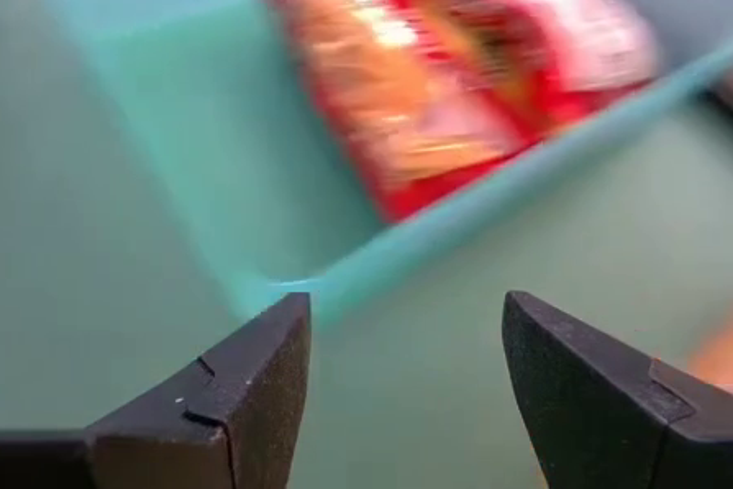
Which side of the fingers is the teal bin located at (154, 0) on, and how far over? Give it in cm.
left 11.7 centimeters

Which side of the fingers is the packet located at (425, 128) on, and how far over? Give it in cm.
right 1.0 centimeters

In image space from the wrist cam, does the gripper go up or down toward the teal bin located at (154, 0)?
up

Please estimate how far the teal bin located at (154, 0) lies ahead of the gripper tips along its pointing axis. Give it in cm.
19.1 centimeters

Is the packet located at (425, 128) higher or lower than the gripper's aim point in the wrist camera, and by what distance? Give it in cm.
up 2.2 centimeters

